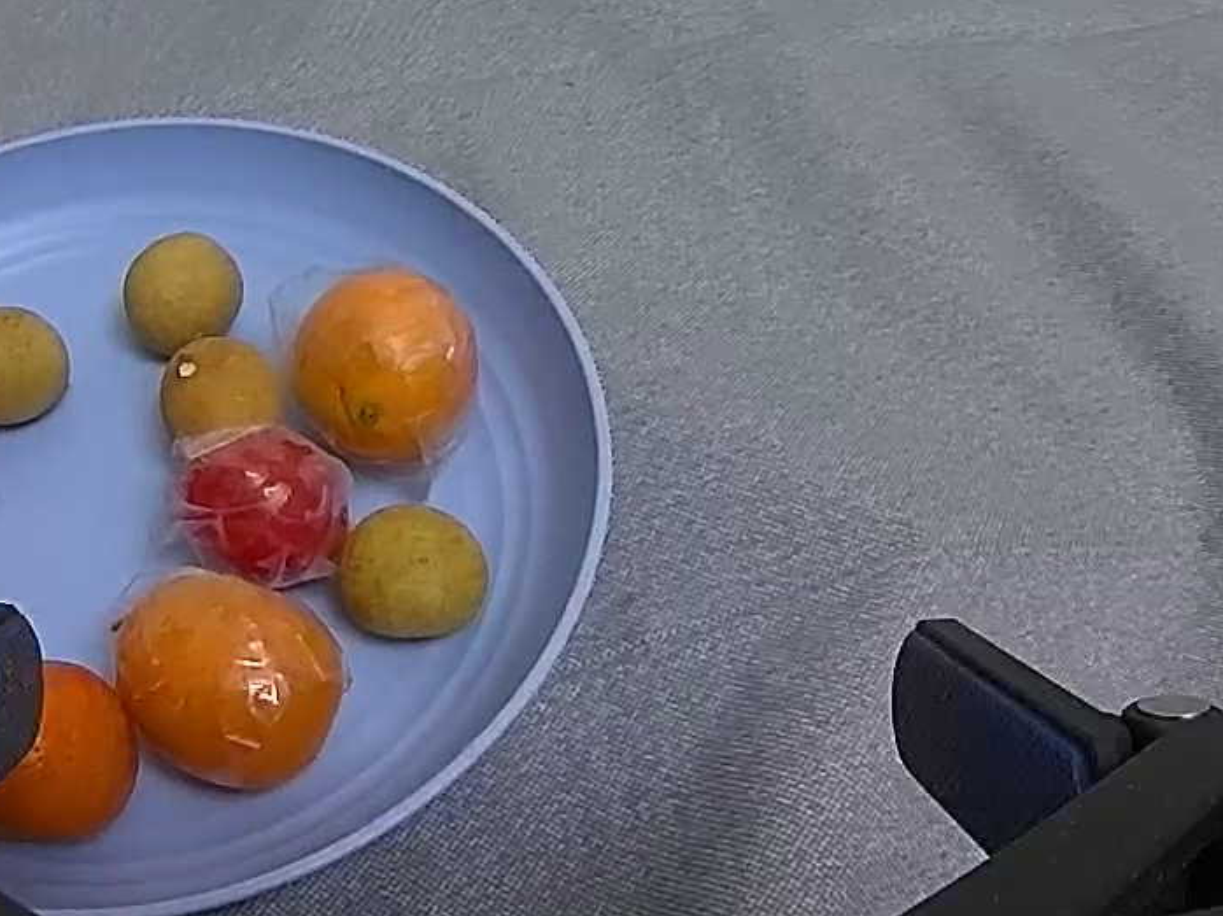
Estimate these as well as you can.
If I flick the yellow fruit at (409, 575) sideways toward whichever left-or-right border of the image is farthest, does it go right or left?
right
Looking at this photo directly, which side of the picture is the red fruit at (263, 496) on, right or left?
left
